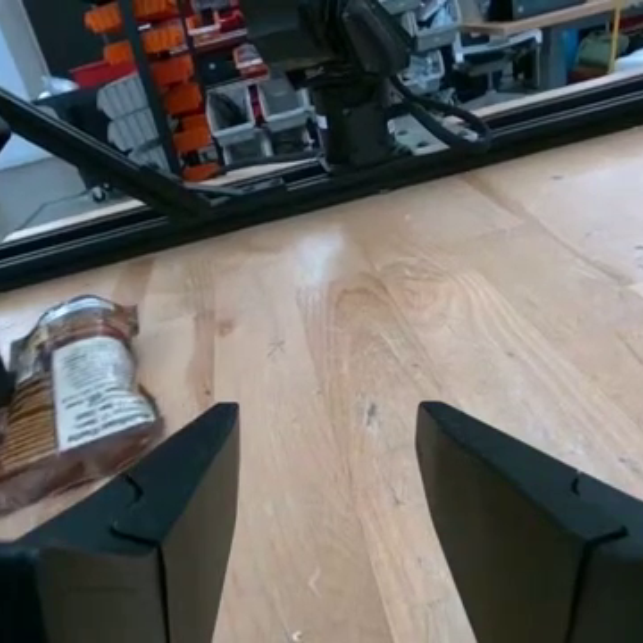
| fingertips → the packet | 148 millimetres |
